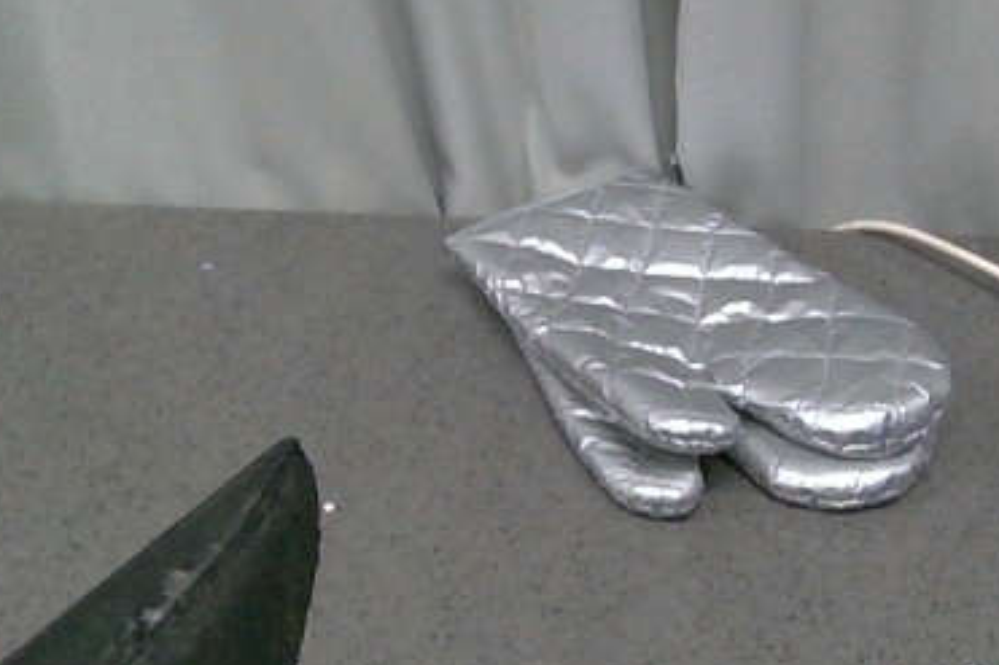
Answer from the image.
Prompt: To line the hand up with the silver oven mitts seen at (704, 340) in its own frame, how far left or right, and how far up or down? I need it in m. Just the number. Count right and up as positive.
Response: (0.018, -0.231)

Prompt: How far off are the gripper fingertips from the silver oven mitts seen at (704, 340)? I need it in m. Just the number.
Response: 0.431

